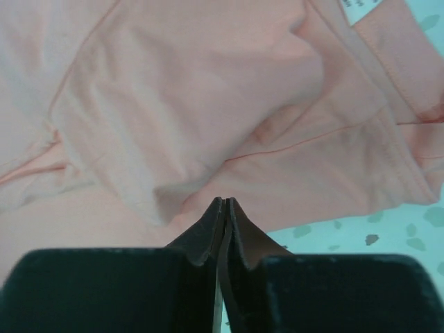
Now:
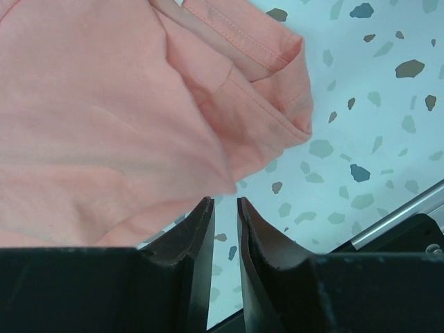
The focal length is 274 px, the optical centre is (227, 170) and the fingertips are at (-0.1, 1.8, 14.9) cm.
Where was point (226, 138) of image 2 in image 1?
[342, 173]
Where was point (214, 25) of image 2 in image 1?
[381, 55]
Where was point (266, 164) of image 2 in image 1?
[372, 212]
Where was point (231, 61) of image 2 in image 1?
[386, 99]
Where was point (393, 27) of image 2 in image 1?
out of view
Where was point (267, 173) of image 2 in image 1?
[367, 222]
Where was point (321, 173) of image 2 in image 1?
[426, 242]
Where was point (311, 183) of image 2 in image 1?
[411, 248]
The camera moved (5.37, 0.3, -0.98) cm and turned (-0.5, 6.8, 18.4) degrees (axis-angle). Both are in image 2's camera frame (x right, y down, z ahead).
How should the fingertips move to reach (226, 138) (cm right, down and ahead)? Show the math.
Same point in image 1: (342, 173)
Lens distortion: small
Corrected for the turn = (342, 173) rotated by (0.5, -6.8, -18.4) degrees = (301, 141)
Disparity in x = 301 - 226 = 75 px
Pixels from centre = 301 - 227 = 74 px
Depth = (focal length * move right - pixels from centre * move ahead) / disparity = (274 * 5.37 - 74 * (-0.98)) / 75 = (1471.38 - (-72.52)) / 75 = 1543.9 / 75 = 20.6 cm
Right of the camera = (x - centre x) * depth / focal length = (226 - 227) * 20.6 / 274 = -0.1 cm
Down from the camera = (y - centre y) * depth / focal length = (138 - 170) * 20.6 / 274 = -2.4 cm
From the fingertips = (right, down, depth) - fingertips = (-0.1, -2.4, 20.6) - (-0.1, 1.8, 14.9) = (0.0, -4.2, 5.7) cm
Would closing now pinch that exact spot? no
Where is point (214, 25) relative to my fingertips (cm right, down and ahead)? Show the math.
Same point in image 1: (381, 55)
Lens distortion: small
Corrected for the turn = (381, 55) rotated by (0.5, -6.8, -18.4) degrees = (300, 22)
Disparity in x = 300 - 214 = 86 px
Pixels from centre = 300 - 227 = 73 px
Depth = (focal length * move right - pixels from centre * move ahead) / disparity = (274 * 5.37 - 73 * (-0.98)) / 86 = (1471.38 - (-71.54)) / 86 = 1542.92 / 86 = 17.9 cm
Right of the camera = (x - centre x) * depth / focal length = (214 - 227) * 17.9 / 274 = -0.8 cm
Down from the camera = (y - centre y) * depth / focal length = (25 - 170) * 17.9 / 274 = -9.5 cm
From the fingertips = (right, down, depth) - fingertips = (-0.8, -9.5, 17.9) - (-0.1, 1.8, 14.9) = (-0.7, -11.3, 3.0) cm
Would closing now pinch that exact spot? no
